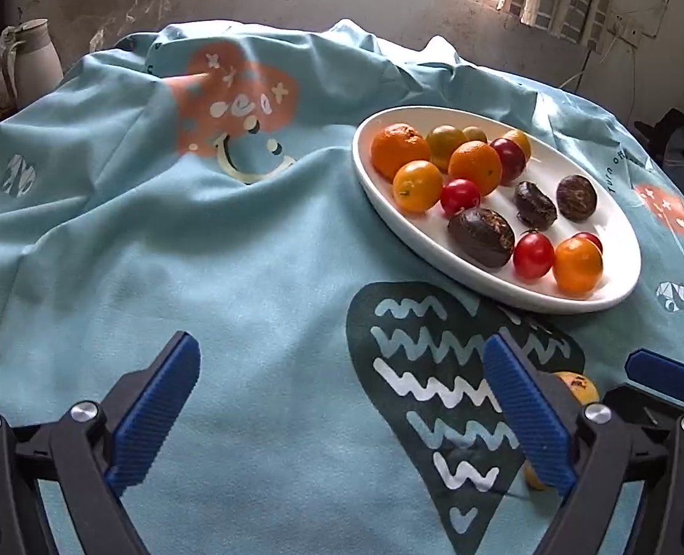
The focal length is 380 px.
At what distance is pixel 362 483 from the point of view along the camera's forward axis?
0.479 ft

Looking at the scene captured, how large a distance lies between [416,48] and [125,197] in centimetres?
102.3

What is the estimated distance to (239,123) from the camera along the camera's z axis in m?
0.265

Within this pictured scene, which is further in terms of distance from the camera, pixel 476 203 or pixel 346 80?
pixel 346 80

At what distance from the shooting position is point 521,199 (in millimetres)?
269

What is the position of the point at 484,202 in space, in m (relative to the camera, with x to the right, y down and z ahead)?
(0.117, -0.059, 0.288)

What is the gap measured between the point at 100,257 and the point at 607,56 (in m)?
1.398

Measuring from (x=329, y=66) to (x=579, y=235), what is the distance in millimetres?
279

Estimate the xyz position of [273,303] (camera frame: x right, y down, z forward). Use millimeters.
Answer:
(-35, 14, 195)

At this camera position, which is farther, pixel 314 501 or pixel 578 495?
pixel 314 501

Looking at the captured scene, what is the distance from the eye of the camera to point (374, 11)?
2.791 feet

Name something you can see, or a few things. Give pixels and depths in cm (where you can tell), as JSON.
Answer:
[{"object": "white oval plate", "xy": [617, 233], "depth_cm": 26.5}, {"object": "larger yellow fruit", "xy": [579, 385]}, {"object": "white jug", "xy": [36, 58], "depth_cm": 50.7}, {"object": "light blue patterned cloth", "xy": [229, 270], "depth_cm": 20.5}]

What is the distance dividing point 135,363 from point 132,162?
0.137 metres

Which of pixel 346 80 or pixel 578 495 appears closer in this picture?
pixel 578 495

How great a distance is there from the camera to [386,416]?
0.555 ft

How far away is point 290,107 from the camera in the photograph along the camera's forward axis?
0.314 m

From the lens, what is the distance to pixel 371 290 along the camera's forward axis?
0.212m

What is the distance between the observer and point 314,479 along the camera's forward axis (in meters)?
0.144
